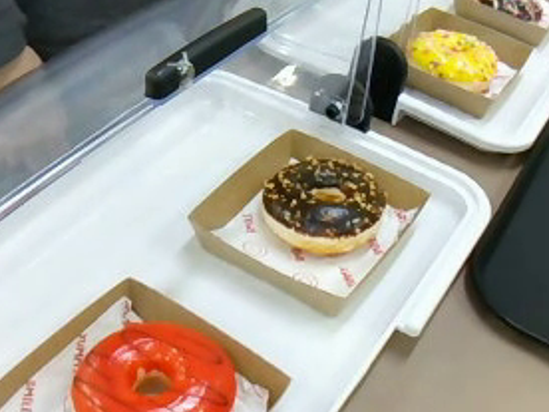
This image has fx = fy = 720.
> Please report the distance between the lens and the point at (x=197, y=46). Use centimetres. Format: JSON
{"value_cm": 34.2}
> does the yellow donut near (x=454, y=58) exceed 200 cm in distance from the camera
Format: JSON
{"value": false}
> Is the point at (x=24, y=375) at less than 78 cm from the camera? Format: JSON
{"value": true}
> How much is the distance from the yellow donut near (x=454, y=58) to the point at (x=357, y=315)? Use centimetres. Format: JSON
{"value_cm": 35.0}
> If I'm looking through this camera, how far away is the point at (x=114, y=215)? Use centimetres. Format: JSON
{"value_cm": 53.6}
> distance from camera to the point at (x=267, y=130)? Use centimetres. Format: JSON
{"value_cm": 63.4}
